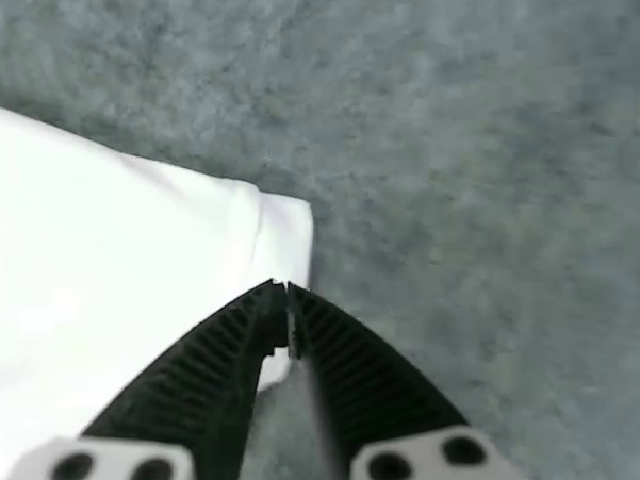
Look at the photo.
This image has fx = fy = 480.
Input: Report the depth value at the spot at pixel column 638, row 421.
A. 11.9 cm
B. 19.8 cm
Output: B
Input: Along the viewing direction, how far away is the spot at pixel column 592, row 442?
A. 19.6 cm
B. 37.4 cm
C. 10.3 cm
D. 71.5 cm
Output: A
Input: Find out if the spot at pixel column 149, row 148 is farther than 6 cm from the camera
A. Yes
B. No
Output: A
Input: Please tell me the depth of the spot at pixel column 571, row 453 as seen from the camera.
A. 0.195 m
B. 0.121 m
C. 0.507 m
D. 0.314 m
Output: A
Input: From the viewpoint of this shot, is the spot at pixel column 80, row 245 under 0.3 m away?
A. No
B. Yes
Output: B
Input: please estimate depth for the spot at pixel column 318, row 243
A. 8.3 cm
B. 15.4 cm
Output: B
